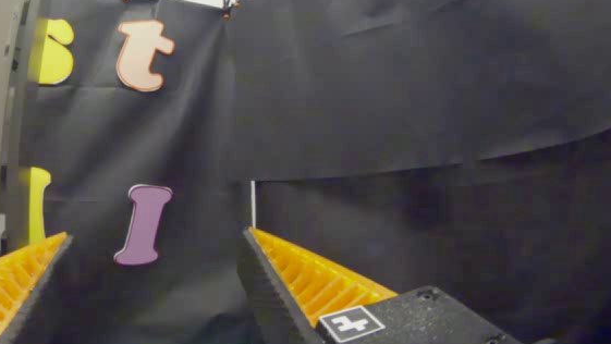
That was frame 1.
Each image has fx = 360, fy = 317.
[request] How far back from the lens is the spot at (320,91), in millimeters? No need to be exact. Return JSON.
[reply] {"answer_mm": 888}
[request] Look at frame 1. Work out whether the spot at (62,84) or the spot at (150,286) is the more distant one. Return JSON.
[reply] {"answer": "spot at (150,286)"}
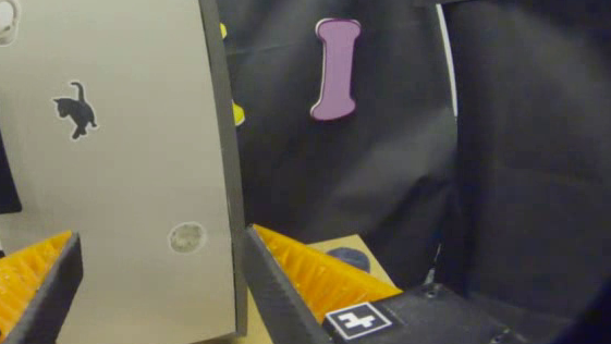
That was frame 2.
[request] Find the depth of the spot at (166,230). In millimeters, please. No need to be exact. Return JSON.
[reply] {"answer_mm": 383}
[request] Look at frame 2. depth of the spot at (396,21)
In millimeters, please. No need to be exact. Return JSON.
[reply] {"answer_mm": 897}
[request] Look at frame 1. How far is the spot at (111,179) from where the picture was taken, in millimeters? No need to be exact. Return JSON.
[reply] {"answer_mm": 881}
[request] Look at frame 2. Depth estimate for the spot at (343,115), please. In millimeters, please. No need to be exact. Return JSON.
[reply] {"answer_mm": 975}
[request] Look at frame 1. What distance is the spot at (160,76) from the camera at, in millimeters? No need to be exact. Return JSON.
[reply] {"answer_mm": 993}
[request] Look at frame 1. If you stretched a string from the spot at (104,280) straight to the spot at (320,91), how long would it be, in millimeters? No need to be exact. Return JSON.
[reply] {"answer_mm": 852}
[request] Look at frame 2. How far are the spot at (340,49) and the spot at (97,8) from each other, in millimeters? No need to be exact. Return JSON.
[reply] {"answer_mm": 728}
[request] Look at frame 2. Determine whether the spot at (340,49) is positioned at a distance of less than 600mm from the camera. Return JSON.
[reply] {"answer": false}
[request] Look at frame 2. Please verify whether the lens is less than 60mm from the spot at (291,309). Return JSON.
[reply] {"answer": false}
